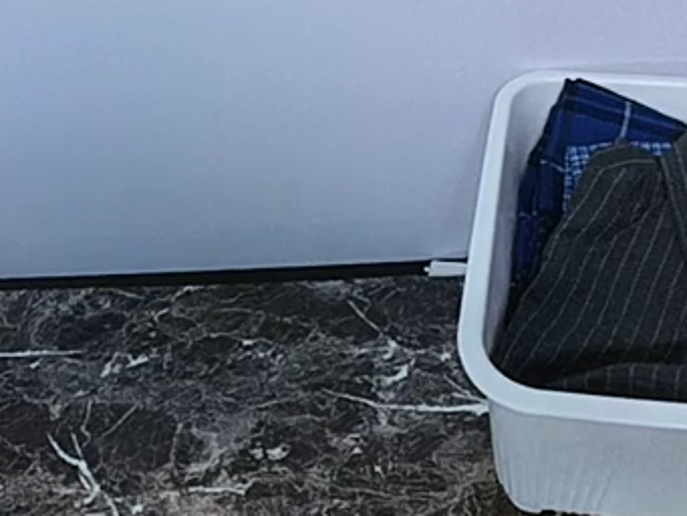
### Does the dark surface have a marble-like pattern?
Yes, with pale veins.

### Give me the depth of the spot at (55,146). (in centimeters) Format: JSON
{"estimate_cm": 55.8}

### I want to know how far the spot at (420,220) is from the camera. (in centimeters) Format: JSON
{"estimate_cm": 58.6}

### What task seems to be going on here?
It looks like fabric items are being put into or taken out of a container.

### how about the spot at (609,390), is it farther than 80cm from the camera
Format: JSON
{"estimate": false}

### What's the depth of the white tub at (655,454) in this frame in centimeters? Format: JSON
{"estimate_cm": 30.6}

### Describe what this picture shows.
A white plastic tub holding dark pinstriped and blue patterned fabric sits at the right on a dark marbled surface, in front of a plain pale panel.

